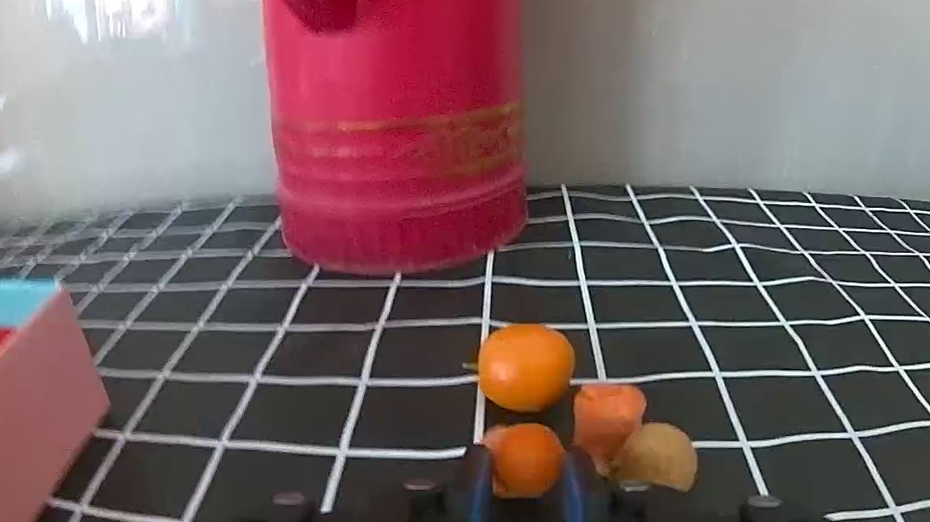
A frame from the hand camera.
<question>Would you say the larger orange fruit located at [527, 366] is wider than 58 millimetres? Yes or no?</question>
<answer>no</answer>
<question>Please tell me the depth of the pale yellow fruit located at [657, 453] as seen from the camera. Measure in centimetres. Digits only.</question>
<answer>15.9</answer>
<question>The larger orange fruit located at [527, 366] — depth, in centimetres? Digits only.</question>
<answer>19.7</answer>
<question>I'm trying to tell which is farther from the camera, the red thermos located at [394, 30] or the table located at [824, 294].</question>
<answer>table</answer>
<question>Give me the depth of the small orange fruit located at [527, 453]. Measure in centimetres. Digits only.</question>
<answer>14.3</answer>
